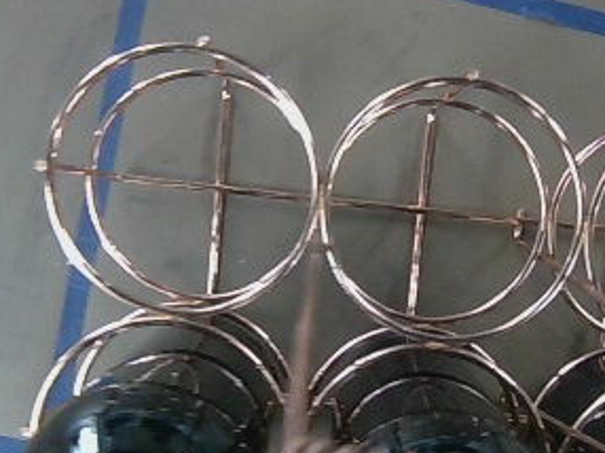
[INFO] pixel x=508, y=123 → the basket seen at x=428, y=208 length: 2.1 inches
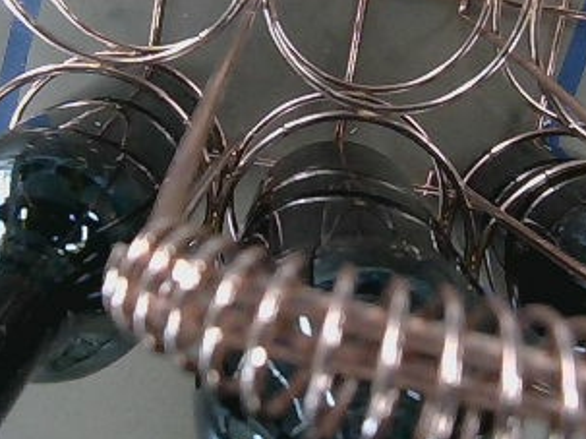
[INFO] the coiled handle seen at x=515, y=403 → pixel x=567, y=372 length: 0.5 inches
